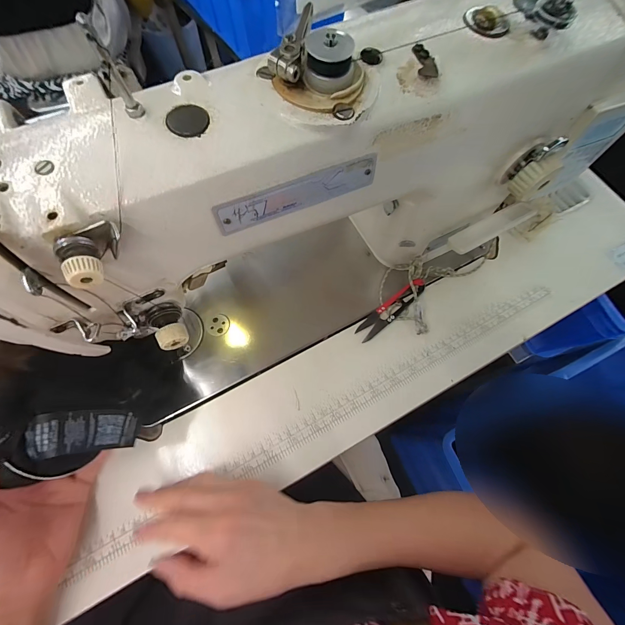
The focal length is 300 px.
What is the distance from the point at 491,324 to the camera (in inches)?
14.21

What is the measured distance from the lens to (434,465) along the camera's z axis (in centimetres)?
74.5

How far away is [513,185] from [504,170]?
0.016 m

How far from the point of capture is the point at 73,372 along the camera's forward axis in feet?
0.805

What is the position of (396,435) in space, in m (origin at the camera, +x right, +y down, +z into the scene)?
(0.261, 0.378, 0.902)

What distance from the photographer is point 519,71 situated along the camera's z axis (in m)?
0.194

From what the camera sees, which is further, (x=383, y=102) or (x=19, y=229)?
(x=383, y=102)

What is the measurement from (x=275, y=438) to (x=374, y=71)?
315mm

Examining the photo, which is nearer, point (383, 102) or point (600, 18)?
point (383, 102)

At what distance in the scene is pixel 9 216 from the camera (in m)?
0.145

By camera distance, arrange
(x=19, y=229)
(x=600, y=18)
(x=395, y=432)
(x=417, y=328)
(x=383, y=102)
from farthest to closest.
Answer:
(x=395, y=432) > (x=417, y=328) > (x=600, y=18) > (x=383, y=102) > (x=19, y=229)

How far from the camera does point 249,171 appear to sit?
165 mm

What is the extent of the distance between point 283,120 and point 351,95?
0.135ft

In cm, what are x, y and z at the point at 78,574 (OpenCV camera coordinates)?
(-21.0, 23.8, 27.8)

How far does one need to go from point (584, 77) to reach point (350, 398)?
338 millimetres

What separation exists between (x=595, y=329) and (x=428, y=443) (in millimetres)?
456

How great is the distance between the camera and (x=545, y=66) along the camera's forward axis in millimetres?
201

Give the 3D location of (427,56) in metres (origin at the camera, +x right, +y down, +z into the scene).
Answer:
(0.070, -0.154, 0.181)

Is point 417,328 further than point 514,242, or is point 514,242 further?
point 514,242

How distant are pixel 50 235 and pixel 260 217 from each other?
10.1cm

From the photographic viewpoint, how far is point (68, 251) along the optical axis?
0.473 feet

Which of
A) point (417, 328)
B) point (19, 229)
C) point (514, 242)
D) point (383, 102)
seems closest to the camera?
point (19, 229)

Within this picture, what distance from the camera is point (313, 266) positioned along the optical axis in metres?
0.508
